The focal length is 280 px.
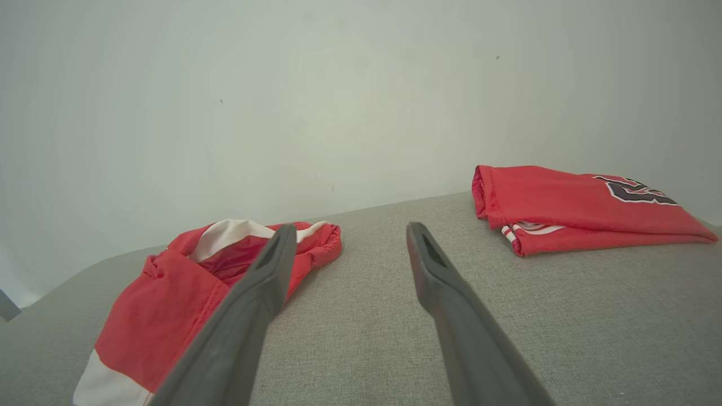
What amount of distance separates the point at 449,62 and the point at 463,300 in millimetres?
591

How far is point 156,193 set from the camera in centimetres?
70.2

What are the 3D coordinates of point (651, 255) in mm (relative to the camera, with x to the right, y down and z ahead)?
(283, 31, 256)

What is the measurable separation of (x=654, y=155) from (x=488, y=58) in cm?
43.1

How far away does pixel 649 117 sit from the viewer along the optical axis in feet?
1.778

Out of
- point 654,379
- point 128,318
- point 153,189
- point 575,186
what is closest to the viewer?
point 654,379

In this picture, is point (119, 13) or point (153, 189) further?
point (153, 189)

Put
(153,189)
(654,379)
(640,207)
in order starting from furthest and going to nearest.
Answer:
1. (153,189)
2. (640,207)
3. (654,379)

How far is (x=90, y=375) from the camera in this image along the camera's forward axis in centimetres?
21.5

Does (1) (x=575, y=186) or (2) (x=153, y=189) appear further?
(2) (x=153, y=189)

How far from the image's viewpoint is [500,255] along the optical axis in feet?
0.976

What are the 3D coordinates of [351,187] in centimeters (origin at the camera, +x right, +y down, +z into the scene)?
(-2.6, -8.8, 65.9)

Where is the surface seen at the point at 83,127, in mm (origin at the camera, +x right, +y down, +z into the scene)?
(-687, -238, 642)

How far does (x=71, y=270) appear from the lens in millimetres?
847

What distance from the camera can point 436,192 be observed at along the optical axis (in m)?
0.647

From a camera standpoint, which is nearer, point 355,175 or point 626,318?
point 626,318

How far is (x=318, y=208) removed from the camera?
27.13 inches

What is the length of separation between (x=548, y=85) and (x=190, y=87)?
751mm

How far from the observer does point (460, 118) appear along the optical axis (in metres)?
0.577

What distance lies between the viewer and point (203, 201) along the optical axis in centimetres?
70.2

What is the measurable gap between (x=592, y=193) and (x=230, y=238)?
41.4 centimetres

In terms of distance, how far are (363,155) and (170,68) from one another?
1.499 feet

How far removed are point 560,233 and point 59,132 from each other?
3.516 feet
